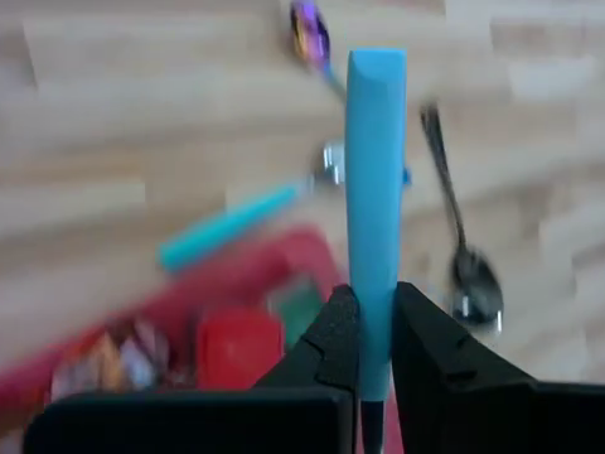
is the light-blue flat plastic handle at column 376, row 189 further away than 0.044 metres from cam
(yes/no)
yes
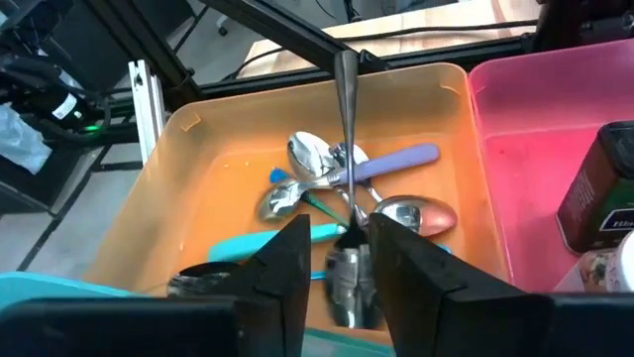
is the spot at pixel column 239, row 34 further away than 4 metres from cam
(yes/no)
no
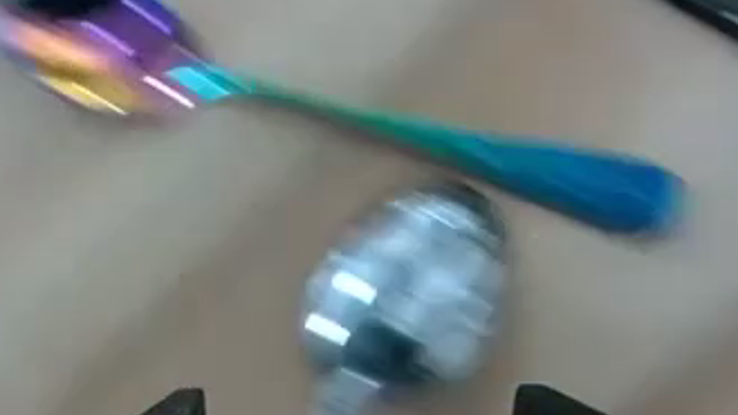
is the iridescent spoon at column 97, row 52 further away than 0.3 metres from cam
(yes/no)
no
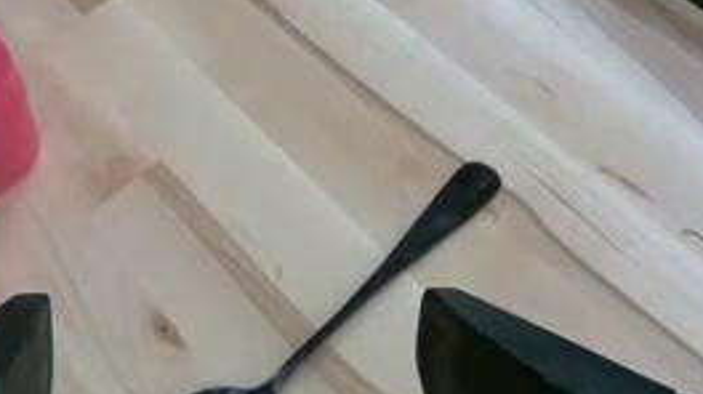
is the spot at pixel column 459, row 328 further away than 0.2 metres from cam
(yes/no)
no
